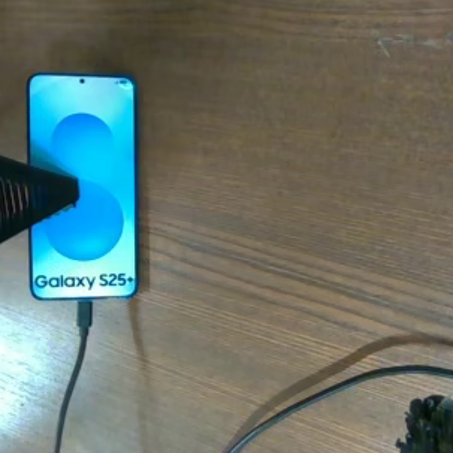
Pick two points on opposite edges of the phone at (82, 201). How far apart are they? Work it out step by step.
Physical size: about 15.7 cm
Opposite edges: (81, 74), (84, 297)
Size in the image = sqrt((84 - 81)^2 + (297 - 74)^2) = 223 px
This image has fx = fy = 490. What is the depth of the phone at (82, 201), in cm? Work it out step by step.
Distance = focal length * physical size / size in the image = 490 * 15.7 / 223 = 34.5 cm
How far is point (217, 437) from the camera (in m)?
0.332
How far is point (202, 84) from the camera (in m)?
0.330
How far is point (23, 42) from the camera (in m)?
0.396
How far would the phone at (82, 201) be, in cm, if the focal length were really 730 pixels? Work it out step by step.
Distance = focal length * physical size / size in the image = 730 * 15.7 / 223 = 51.4 cm
